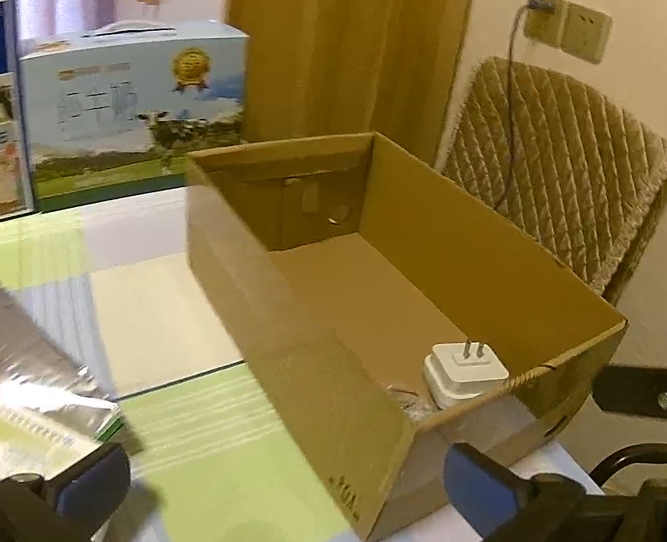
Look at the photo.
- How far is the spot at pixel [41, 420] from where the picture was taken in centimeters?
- About 26.8 centimetres.
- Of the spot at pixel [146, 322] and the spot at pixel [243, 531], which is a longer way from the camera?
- Looks like the spot at pixel [146, 322].
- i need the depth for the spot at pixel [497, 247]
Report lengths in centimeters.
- The camera is 44.8 centimetres from the spot at pixel [497, 247].
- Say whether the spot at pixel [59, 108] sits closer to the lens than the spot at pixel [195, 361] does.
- no
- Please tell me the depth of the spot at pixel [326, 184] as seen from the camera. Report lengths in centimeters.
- Close to 55.9 centimetres.
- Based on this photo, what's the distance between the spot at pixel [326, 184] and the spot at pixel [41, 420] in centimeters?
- About 38.0 centimetres, straight-line.
